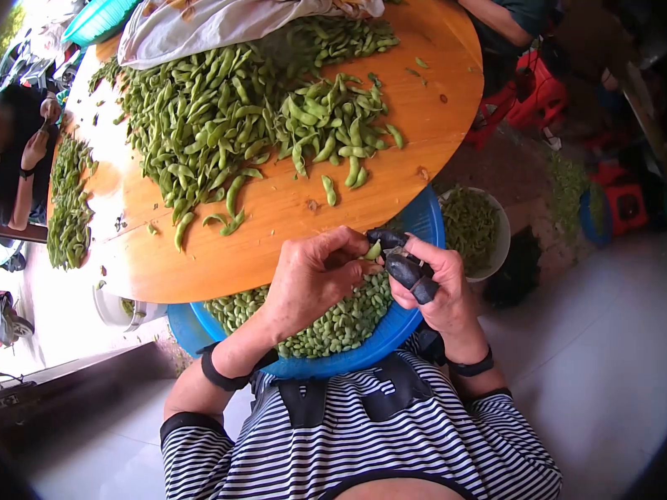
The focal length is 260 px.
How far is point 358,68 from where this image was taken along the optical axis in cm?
33.4

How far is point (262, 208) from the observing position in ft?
1.063

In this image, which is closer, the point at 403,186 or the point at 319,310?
the point at 319,310

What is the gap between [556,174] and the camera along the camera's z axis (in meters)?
1.150

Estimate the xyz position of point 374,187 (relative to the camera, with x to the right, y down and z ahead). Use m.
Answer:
(0.055, -0.082, 0.326)

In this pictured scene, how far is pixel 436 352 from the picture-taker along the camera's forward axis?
12.56 inches

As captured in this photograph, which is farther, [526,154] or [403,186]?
[526,154]

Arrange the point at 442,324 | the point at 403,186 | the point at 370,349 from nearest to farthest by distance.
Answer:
the point at 442,324
the point at 403,186
the point at 370,349

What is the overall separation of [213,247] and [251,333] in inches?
5.69

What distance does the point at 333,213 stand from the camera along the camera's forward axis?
32.5cm

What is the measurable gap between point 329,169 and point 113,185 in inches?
15.30

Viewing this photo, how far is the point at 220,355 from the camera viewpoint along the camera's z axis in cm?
24.2

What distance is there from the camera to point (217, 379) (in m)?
0.249

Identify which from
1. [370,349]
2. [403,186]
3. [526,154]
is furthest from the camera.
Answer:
[526,154]

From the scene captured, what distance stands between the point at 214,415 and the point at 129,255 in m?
0.275

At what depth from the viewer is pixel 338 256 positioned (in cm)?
27.5

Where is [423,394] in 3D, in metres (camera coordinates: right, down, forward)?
(0.097, 0.158, 0.233)

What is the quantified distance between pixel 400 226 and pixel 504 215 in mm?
579

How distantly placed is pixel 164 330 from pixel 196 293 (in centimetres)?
104.4

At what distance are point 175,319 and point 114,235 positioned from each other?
0.688 m

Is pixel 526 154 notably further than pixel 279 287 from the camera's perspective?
Yes

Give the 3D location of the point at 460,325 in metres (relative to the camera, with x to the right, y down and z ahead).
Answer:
(0.128, 0.078, 0.228)

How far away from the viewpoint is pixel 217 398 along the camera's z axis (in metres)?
0.256
